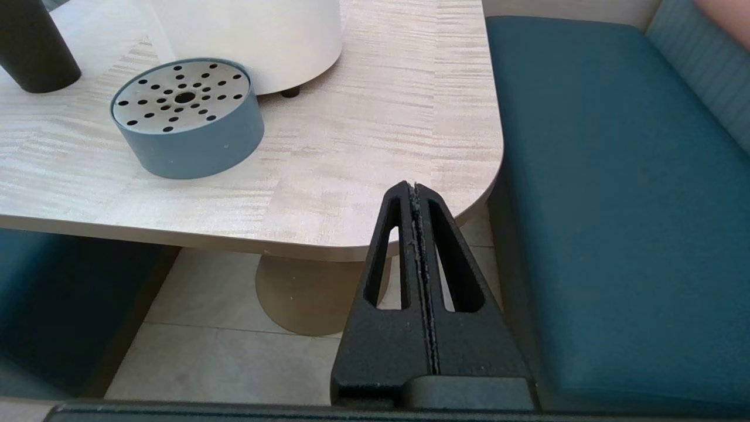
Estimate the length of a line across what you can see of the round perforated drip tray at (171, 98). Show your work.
Actual size: about 11.3 cm
Opposite edges: (112, 109), (249, 84)
Apparent size = sqrt((249 - 112)^2 + (109 - 84)^2) = 139 px
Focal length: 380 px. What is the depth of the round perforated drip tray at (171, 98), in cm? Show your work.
Depth = focal length * actual size / apparent size = 380 * 11.3 / 139 = 30.9 cm
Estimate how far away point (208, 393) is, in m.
0.88
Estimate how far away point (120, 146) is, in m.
0.36
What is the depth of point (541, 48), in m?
1.00
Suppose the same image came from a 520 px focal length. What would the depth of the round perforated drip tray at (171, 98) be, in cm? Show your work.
Depth = focal length * actual size / apparent size = 520 * 11.3 / 139 = 42.3 cm
